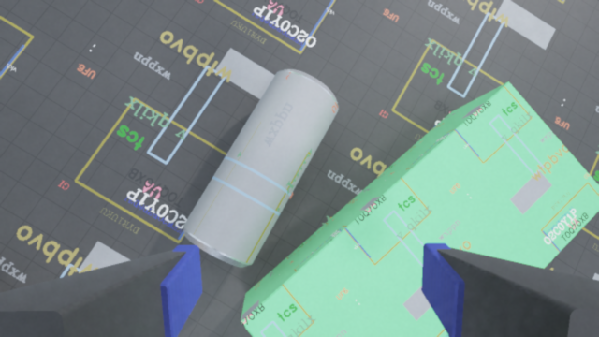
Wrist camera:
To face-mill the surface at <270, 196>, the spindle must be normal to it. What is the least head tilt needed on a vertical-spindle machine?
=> ~34 degrees.
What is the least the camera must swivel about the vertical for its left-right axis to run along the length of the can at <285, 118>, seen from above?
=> ~61 degrees.
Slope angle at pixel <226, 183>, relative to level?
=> ~33 degrees.
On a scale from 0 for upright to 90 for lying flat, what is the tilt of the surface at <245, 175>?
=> ~77 degrees.
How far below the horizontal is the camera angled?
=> ~80 degrees.
